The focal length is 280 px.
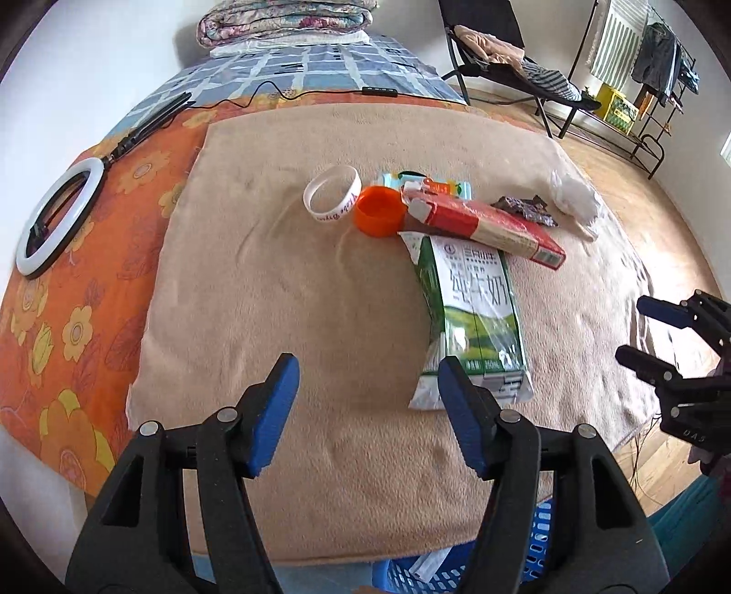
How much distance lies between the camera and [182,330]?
0.179 m

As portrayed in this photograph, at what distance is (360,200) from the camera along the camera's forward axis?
23.5 centimetres

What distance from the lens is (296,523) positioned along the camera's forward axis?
0.126 meters

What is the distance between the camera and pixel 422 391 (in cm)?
15.5

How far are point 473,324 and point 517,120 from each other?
1.632 m

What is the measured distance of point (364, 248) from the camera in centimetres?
23.1

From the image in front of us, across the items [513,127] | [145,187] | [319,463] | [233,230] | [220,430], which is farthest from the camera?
[513,127]

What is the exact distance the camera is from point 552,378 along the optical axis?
7.45 inches

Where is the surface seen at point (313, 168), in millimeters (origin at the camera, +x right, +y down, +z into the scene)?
(-57, -129, 281)

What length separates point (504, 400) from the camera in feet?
0.539

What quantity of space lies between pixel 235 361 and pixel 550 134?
1.522 meters

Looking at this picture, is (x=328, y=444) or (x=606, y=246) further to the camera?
(x=606, y=246)

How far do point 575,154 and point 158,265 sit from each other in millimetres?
1831

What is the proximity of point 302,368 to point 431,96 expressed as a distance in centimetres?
60.9

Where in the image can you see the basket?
(540, 526)

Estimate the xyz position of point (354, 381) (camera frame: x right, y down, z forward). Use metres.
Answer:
(-0.008, 0.061, 0.177)

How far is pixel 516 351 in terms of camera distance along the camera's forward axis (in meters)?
0.169

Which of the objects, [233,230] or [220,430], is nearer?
[220,430]
